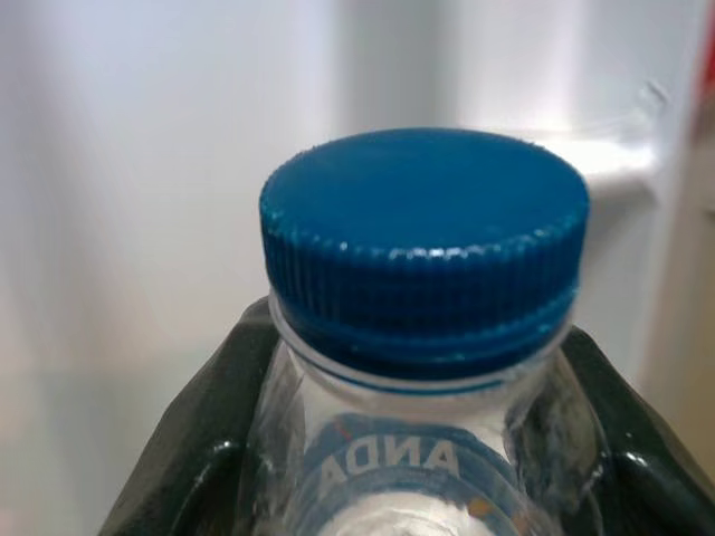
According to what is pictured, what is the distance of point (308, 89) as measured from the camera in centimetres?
16.3

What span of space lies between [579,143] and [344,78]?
13.2cm

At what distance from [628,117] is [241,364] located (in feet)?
0.78

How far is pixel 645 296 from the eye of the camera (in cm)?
25.2

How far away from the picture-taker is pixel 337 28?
16.1cm

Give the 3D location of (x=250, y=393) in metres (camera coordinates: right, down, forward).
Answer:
(-0.016, 0.018, 0.065)

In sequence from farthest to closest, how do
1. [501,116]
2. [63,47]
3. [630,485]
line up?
[501,116]
[63,47]
[630,485]

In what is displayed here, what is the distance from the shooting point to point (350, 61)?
167 millimetres

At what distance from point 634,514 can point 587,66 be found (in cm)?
22.7

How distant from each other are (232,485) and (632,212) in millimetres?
246

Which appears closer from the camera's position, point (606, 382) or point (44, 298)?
point (606, 382)

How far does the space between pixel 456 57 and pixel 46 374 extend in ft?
0.63

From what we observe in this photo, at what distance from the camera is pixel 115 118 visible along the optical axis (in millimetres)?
137

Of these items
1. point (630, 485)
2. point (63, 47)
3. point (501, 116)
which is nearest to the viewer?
point (630, 485)

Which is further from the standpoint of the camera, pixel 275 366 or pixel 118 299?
pixel 118 299

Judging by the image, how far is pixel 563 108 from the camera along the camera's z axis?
0.23m

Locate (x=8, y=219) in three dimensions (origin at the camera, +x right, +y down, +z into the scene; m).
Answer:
(-0.102, -0.014, 0.131)

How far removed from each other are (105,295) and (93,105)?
59mm

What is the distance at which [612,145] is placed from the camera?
0.753ft

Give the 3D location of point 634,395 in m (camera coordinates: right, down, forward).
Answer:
(0.041, 0.020, 0.069)

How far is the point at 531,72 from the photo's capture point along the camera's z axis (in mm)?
214

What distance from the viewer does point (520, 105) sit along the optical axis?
8.49 inches
